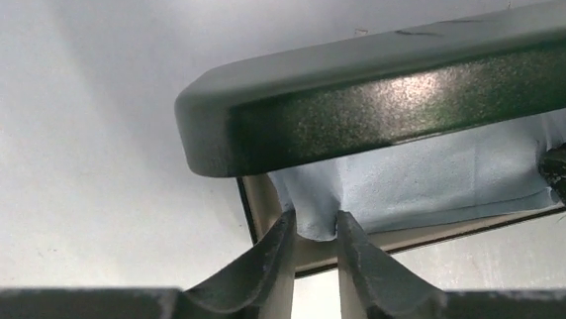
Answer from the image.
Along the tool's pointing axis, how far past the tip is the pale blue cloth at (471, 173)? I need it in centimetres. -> Roughly 1.9 cm.
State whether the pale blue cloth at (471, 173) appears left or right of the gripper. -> Right for the pale blue cloth at (471, 173).
